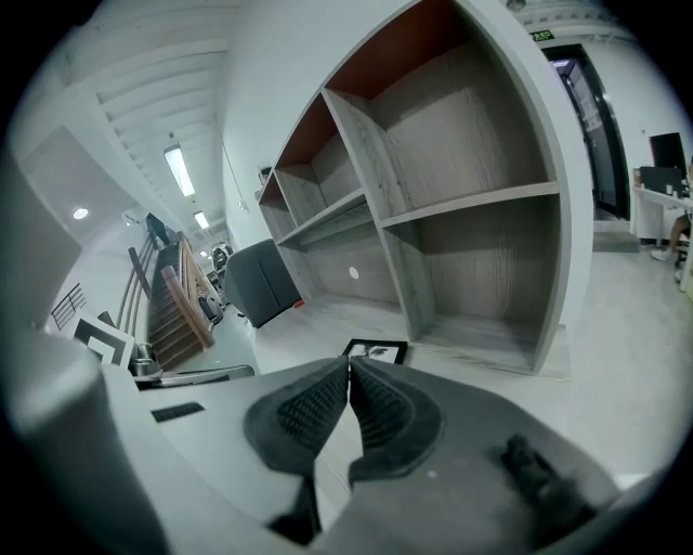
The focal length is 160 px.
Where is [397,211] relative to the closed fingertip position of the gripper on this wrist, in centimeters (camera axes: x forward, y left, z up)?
(18.7, -9.8, 17.8)

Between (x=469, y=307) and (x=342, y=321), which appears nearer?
(x=469, y=307)

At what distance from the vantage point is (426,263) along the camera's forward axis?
36.5cm

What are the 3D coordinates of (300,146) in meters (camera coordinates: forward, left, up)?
(0.368, 0.136, 0.357)

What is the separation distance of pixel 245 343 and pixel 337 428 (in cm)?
198.9

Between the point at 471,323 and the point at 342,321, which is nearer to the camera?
the point at 471,323

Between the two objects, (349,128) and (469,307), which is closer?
(349,128)

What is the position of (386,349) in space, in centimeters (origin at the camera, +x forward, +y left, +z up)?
(35.0, -8.1, -16.4)

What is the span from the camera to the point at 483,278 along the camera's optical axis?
290 millimetres

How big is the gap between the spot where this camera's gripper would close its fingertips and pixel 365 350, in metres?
0.296

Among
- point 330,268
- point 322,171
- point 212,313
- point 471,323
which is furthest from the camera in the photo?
point 212,313

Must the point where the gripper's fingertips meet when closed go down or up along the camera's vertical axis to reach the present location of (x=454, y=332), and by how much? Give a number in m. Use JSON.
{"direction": "down", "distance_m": 0.070}

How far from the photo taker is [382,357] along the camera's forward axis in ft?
1.091

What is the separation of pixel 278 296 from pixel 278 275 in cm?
12.0

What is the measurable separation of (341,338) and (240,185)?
5.573 feet

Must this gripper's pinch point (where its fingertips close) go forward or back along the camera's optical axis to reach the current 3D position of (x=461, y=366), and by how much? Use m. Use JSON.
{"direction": "forward", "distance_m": 0.137}

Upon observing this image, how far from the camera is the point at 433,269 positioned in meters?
0.370

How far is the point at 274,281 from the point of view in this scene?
86.8cm

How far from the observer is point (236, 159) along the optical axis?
1.088 metres

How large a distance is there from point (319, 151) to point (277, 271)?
64.9cm

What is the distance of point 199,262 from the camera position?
310.2 cm

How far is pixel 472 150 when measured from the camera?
0.195m

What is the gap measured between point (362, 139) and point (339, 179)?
21.7cm

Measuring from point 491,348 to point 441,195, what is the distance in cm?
31.4

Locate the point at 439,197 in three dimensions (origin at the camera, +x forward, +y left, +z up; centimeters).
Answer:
(28.4, -17.6, 15.8)

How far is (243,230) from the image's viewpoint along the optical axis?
83.62 inches

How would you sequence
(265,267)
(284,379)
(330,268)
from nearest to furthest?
(284,379) → (330,268) → (265,267)
